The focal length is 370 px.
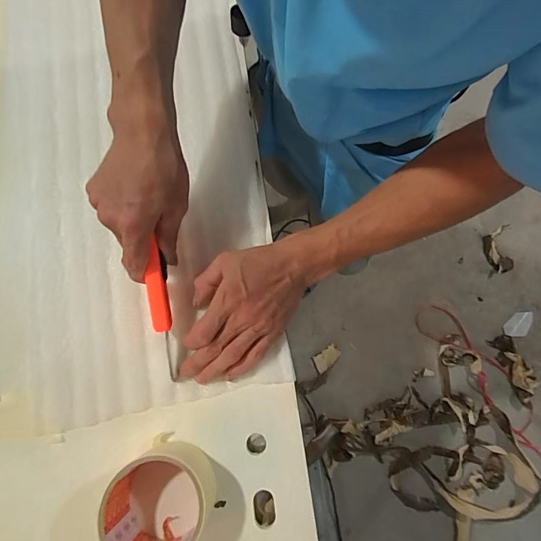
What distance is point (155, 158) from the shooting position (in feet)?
1.038

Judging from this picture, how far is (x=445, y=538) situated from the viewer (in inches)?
43.12

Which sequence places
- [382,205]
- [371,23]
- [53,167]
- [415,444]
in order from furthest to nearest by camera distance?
[415,444]
[53,167]
[382,205]
[371,23]

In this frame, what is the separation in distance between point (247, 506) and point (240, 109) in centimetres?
42.3

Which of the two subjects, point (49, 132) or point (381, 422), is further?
point (381, 422)

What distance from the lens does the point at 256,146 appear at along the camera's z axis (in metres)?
0.438

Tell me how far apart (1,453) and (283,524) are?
27.4 cm

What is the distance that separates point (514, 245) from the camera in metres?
1.317

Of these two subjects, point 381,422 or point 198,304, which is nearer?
point 198,304

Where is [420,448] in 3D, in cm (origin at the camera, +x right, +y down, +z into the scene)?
(47.0, 55.1, 112.7)

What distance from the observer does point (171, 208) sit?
0.337m

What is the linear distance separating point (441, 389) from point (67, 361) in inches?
44.19

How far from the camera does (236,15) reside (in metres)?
0.443

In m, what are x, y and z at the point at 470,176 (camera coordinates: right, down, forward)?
(0.172, -0.081, 0.301)

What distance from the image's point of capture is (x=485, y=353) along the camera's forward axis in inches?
46.49

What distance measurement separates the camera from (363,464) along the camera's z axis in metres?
1.138

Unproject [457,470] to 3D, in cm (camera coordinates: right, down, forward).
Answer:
(57.7, 61.4, 110.4)

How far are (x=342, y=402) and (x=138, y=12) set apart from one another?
1097mm

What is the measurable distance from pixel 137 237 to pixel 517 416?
1298 mm

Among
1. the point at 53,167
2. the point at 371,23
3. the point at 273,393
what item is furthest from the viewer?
the point at 53,167

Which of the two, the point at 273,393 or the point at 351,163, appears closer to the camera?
the point at 273,393

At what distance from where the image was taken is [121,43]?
304mm

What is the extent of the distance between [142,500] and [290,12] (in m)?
0.424
